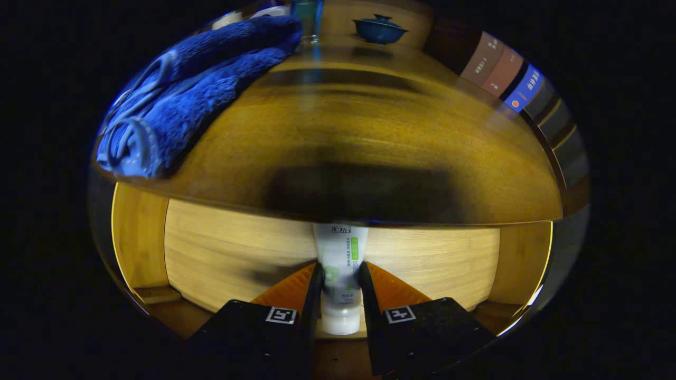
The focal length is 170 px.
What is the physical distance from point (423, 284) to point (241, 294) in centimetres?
20.3

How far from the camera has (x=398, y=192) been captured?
0.06 m

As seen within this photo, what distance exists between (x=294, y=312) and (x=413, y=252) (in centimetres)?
14.1

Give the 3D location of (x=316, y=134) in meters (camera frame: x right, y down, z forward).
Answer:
(-0.010, -0.028, 0.064)

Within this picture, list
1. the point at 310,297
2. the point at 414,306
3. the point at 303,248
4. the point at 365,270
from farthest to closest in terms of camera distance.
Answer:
the point at 303,248 > the point at 365,270 > the point at 310,297 > the point at 414,306

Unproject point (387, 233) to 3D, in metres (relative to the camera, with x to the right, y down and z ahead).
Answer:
(0.046, 0.042, 0.165)

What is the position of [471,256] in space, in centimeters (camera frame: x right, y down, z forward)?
(16.8, 8.8, 16.5)

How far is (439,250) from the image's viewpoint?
0.17 m

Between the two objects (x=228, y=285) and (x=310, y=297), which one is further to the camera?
(x=228, y=285)

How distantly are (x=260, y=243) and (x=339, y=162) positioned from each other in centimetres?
14.1

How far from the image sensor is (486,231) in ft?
0.57

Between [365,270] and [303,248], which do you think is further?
[303,248]

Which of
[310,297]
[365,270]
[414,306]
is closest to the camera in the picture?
[414,306]

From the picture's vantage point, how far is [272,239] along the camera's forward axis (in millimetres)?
156

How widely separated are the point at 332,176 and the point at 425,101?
8.2cm

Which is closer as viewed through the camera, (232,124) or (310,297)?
(232,124)

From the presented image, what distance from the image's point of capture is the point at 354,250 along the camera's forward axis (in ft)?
0.44

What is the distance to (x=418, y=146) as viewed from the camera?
0.07 metres

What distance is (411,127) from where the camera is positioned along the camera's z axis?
70 mm

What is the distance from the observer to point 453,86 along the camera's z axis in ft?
0.32

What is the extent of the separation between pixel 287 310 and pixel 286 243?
0.325 feet

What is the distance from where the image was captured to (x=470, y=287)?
154 mm

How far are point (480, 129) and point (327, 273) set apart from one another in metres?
0.17
